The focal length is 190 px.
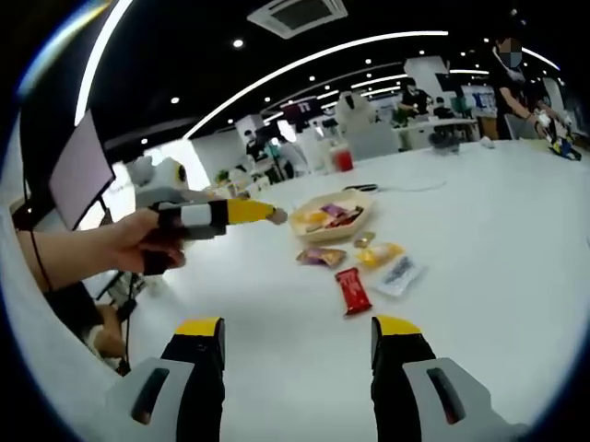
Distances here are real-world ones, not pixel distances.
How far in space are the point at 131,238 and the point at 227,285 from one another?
0.236 metres

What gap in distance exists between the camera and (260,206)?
7.98 inches

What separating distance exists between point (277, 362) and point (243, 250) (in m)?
0.351

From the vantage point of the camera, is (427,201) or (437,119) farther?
(437,119)

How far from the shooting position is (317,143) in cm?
88.1

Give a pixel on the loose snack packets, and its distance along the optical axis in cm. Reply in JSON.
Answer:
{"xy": [381, 254], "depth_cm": 25.8}

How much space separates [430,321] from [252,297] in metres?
0.270

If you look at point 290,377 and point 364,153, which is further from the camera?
point 364,153

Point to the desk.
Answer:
(497,230)

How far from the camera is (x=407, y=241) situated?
0.288 m

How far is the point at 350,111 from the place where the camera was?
2003 mm

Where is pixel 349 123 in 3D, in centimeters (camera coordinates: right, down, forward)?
(61.5, -126.6, 206.4)

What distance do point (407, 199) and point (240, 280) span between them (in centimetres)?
41.8

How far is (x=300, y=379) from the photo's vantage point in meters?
0.157

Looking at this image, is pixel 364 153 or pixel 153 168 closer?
pixel 153 168

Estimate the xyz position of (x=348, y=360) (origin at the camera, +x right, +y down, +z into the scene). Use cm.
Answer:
(5.0, 13.4, 16.1)

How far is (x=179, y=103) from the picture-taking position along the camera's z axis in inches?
112.51

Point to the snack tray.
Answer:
(355, 218)

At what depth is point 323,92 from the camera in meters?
4.664

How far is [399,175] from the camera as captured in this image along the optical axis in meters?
0.576
